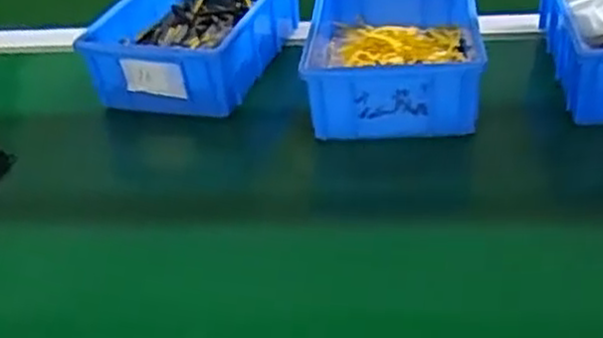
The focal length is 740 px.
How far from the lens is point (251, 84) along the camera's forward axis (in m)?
0.67

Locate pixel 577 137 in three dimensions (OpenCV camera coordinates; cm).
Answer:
(22.1, -2.5, 58.6)

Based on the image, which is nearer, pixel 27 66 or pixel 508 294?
pixel 508 294

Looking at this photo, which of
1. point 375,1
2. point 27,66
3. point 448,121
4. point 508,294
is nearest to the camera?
point 448,121

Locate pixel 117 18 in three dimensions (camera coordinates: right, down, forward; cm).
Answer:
(-16.5, -13.4, 68.8)

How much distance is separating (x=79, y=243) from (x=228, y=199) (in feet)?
0.42

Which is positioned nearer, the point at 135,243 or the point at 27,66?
the point at 135,243

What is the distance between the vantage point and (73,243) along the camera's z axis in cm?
61.3

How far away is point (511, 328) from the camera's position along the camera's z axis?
614 mm

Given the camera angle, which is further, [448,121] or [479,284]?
[479,284]

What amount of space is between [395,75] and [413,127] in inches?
1.85

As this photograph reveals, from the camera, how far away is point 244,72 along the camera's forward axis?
65.6 cm

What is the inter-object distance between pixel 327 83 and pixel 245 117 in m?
0.12

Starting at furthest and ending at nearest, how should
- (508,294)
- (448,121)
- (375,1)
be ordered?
(375,1) → (508,294) → (448,121)

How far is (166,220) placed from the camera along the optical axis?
2.121 ft

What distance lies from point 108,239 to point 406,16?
345 mm

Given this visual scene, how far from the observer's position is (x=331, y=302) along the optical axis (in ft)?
2.16

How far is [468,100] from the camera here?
0.55m

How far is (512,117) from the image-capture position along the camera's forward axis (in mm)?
611

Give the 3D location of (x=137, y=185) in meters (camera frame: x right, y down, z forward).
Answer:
(-0.142, 0.015, 0.651)

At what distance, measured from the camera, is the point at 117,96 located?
65.6 cm

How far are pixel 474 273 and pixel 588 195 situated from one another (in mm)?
116

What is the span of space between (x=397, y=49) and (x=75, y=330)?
35.7 centimetres
